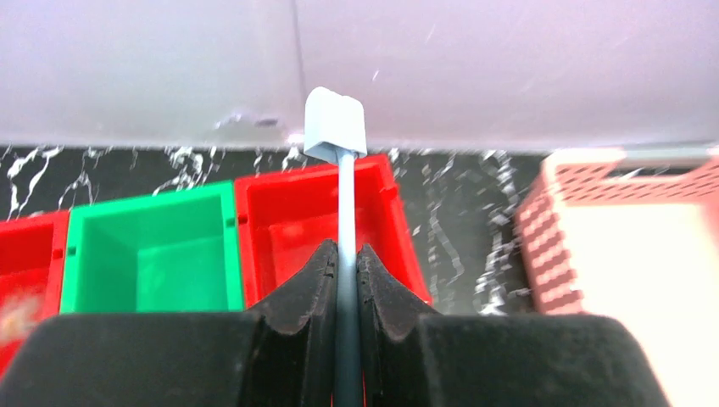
1. is pixel (x=680, y=150) nearer to camera compared to pixel (x=268, y=298)
(A) No
(B) Yes
A
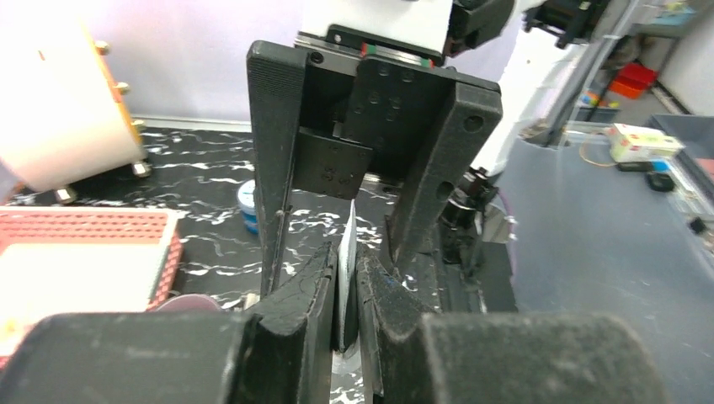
2. is pixel (x=453, y=207) nearer to camera compared to pixel (x=669, y=151)
(A) Yes
(B) No
A
